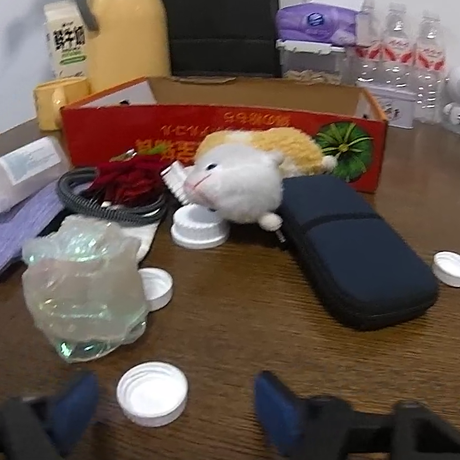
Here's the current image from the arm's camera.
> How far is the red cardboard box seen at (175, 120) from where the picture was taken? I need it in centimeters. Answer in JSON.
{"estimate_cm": 35.0}
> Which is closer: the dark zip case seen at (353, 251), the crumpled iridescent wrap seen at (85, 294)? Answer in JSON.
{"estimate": "crumpled iridescent wrap"}
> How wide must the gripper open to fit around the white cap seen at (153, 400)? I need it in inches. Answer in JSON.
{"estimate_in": 1.2}
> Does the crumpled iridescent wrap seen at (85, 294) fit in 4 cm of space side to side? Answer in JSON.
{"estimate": false}
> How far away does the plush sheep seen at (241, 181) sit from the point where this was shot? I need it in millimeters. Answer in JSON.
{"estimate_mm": 229}
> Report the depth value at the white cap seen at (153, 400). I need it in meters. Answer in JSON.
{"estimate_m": 0.161}
